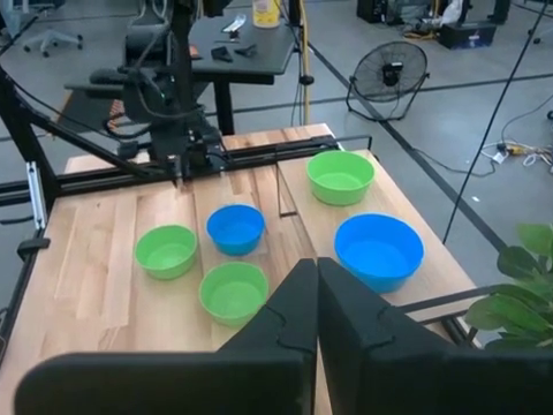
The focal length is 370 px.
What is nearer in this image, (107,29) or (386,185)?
(386,185)

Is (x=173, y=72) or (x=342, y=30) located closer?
(x=173, y=72)

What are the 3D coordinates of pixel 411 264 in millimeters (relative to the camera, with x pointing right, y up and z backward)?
(181, -76, -495)

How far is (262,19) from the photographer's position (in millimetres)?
1461

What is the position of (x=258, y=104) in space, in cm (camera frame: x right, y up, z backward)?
(-15.1, 88.1, -320.2)

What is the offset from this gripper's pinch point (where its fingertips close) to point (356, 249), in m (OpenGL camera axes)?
(0.106, -0.043, -0.441)

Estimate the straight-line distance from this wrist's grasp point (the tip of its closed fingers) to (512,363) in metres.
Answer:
0.075

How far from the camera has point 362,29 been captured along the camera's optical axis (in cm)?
477.0

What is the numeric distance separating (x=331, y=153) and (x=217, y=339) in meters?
0.384

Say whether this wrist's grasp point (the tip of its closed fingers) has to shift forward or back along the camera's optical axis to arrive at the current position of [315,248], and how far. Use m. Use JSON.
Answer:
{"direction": "forward", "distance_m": 0.463}

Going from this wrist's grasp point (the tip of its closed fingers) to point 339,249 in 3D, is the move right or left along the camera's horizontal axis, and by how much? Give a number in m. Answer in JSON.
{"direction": "right", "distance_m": 0.076}

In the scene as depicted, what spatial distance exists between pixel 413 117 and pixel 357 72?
1.916 feet

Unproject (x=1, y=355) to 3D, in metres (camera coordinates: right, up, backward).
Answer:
(-0.438, -0.236, -0.595)

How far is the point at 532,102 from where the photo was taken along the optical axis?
10.290 ft

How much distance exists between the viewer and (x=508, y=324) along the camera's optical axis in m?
0.275

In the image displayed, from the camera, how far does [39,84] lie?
3.574m

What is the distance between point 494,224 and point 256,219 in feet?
5.718

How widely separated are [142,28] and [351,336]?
0.655 metres

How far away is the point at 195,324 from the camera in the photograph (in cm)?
64.1

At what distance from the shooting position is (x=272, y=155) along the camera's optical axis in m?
1.023

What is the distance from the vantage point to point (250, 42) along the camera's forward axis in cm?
133.9

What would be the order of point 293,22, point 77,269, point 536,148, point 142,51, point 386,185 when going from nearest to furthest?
point 142,51 < point 386,185 < point 77,269 < point 293,22 < point 536,148

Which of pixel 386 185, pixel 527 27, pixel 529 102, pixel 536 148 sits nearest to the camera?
pixel 386 185

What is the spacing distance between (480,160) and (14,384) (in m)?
2.693

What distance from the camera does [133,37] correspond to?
59.7 centimetres

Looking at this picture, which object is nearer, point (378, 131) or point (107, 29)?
point (378, 131)

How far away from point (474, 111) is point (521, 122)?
355mm
